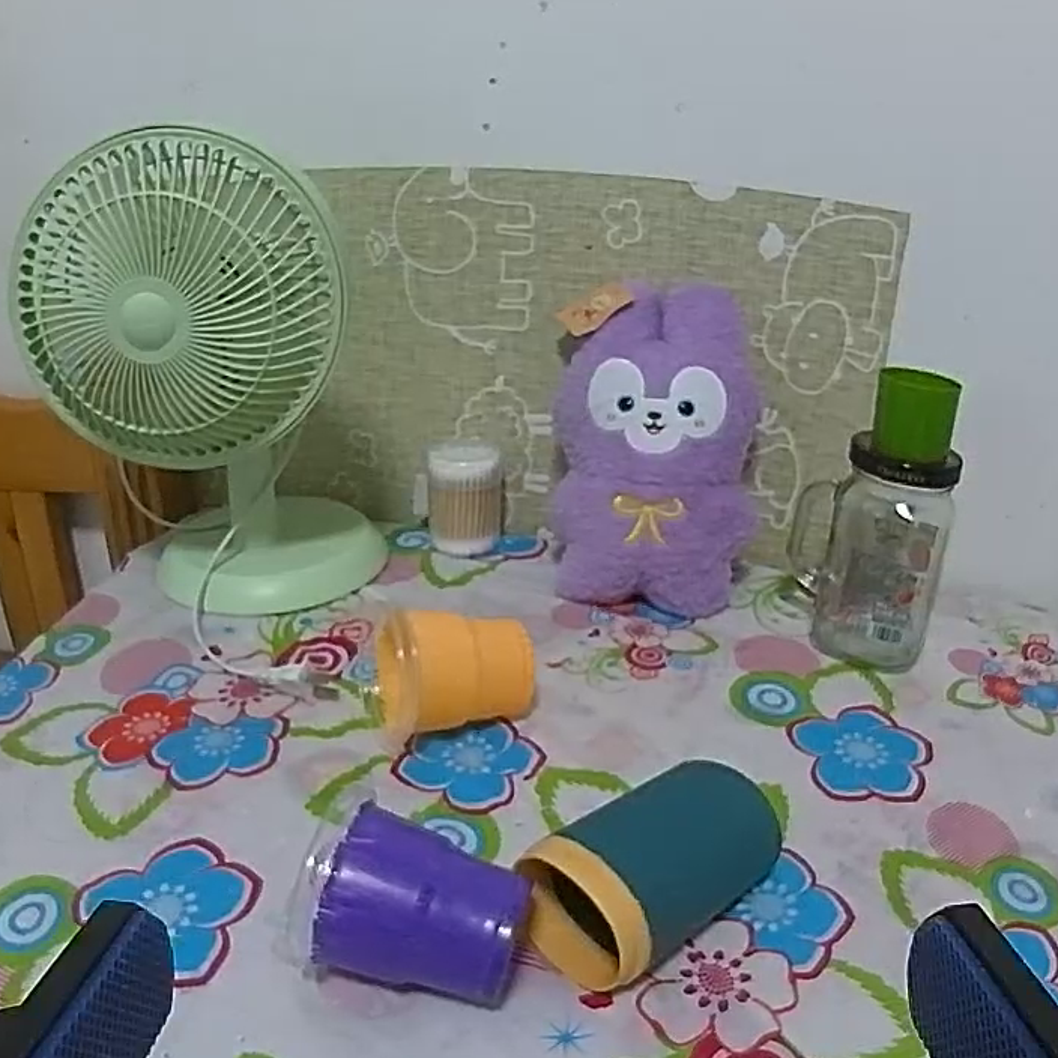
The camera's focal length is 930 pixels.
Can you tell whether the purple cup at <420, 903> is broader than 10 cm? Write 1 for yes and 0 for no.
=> 0
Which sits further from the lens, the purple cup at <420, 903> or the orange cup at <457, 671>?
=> The orange cup
